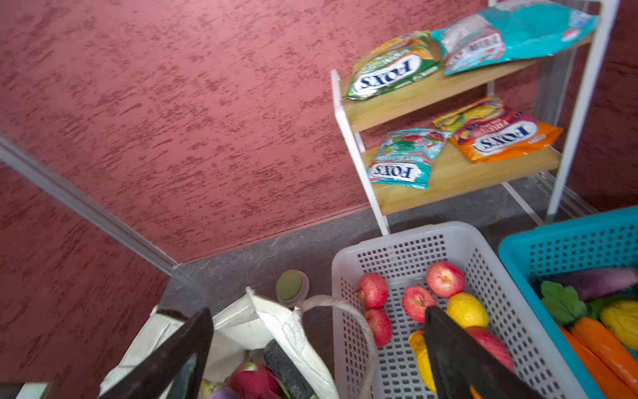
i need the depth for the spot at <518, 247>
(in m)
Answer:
0.344
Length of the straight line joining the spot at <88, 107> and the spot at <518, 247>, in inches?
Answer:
34.2
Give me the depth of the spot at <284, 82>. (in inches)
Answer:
18.2
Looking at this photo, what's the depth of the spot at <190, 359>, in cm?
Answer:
8.1
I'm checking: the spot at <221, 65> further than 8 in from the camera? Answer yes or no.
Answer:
Yes
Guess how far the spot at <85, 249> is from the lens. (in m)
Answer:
0.650
